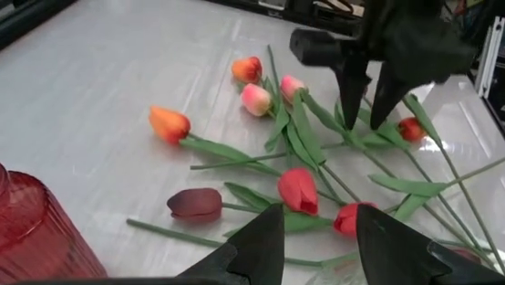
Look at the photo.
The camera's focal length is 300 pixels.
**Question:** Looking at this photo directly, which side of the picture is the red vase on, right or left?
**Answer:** Left

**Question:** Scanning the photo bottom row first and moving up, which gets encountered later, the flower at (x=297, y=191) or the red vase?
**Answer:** The flower

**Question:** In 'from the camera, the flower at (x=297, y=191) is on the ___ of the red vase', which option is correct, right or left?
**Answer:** Right

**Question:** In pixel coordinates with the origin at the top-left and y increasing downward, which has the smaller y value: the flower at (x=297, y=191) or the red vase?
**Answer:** The flower

